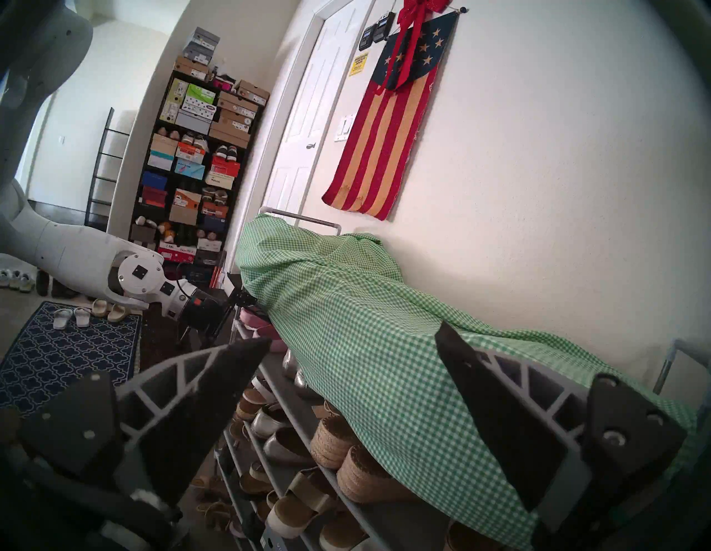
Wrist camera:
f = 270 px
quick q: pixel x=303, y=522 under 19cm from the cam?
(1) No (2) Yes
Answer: 1
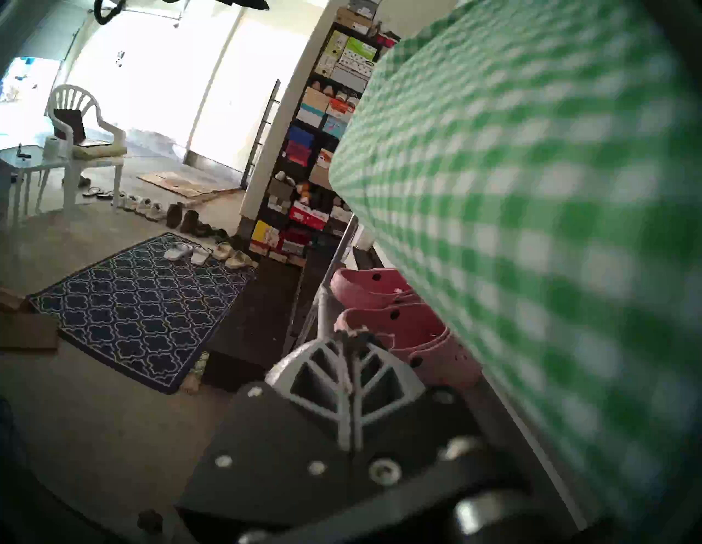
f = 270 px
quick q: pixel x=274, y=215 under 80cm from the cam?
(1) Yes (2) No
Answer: 2
